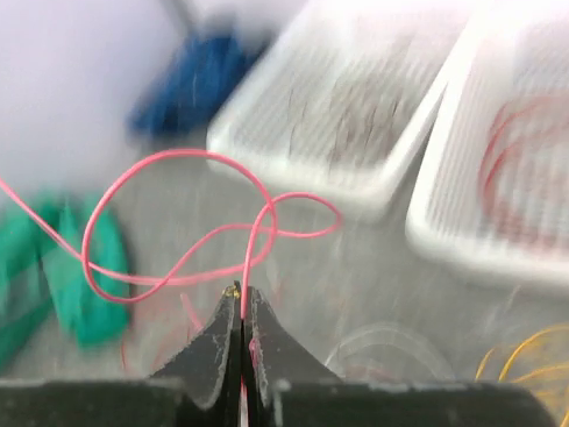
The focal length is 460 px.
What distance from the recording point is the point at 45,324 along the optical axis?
2.118ft

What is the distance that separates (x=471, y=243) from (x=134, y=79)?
70.5 cm

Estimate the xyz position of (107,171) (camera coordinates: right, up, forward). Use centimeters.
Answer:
(-33.6, 8.0, 84.3)

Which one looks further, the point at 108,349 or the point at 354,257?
the point at 108,349

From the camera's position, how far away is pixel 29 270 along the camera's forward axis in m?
0.647

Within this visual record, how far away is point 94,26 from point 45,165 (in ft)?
0.839

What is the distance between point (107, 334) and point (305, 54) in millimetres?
493

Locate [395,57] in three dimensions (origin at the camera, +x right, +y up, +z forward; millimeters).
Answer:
(166, 236, 713)

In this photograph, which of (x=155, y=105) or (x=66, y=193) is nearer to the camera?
(x=155, y=105)

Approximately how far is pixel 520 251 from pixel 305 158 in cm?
34.1

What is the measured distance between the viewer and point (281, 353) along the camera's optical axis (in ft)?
0.295

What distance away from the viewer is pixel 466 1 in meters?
0.612

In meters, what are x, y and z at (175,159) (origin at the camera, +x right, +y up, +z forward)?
(-0.188, 0.091, 0.772)

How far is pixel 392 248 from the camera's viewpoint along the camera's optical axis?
0.526 m

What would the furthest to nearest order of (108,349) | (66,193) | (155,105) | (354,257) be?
1. (66,193)
2. (155,105)
3. (108,349)
4. (354,257)

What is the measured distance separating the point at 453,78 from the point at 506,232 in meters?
0.172

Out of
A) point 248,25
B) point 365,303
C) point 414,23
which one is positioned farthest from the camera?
point 248,25

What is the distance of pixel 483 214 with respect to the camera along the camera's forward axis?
1.663 ft

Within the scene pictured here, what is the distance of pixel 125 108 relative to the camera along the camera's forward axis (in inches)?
33.64

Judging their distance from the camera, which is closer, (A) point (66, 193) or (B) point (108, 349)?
(B) point (108, 349)

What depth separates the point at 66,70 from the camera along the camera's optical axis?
752mm

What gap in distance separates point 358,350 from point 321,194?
21.1 cm

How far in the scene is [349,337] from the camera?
18.87 inches
